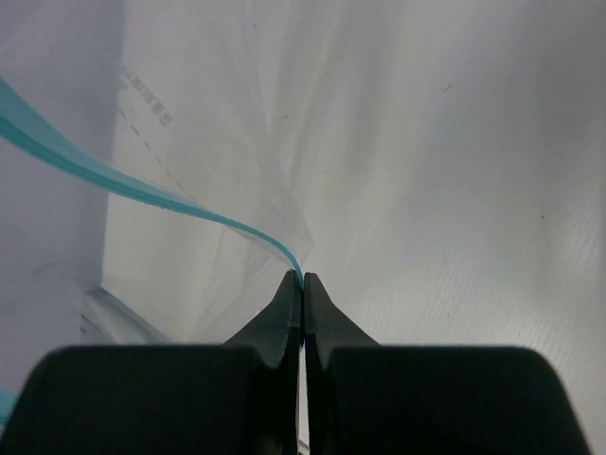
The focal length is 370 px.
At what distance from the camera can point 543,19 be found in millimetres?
258

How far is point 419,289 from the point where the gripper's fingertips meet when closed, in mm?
207

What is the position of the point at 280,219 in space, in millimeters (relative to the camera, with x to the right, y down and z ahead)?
(-28, -13, 404)

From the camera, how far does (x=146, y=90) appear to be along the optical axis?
19.96 inches

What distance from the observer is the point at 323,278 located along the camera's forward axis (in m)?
0.382

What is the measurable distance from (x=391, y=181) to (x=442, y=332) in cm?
13.9

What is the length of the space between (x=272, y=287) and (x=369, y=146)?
0.190 metres

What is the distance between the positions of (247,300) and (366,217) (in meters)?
0.186

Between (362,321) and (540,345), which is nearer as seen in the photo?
(540,345)

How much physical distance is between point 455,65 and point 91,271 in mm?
653

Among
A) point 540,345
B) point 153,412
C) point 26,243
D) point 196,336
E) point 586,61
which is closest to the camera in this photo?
point 153,412

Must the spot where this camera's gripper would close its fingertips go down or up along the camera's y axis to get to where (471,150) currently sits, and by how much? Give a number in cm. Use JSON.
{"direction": "up", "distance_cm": 8.4}

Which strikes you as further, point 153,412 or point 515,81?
point 515,81

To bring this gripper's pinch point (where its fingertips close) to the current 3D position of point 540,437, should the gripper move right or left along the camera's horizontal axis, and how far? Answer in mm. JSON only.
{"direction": "right", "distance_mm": 20}

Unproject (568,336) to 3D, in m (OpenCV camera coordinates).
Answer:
(0.192, 0.077, 0.269)

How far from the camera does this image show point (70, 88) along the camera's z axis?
0.534 metres

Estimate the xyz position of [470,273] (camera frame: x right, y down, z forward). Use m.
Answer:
(0.134, 0.034, 0.302)

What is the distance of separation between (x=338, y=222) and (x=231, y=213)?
14.4 cm

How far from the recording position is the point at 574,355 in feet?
0.881

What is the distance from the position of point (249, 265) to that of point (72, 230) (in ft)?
1.215

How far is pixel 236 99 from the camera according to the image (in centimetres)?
42.0

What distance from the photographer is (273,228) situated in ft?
1.348

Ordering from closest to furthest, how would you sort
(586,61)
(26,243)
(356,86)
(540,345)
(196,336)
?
(586,61) < (540,345) < (356,86) < (196,336) < (26,243)

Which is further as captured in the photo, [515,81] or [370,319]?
[370,319]

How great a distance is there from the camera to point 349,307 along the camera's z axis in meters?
0.368

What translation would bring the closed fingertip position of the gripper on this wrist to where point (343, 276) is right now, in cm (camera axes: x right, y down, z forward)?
(3.8, 2.5, 22.0)

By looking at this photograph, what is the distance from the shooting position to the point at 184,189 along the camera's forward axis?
19.07 inches
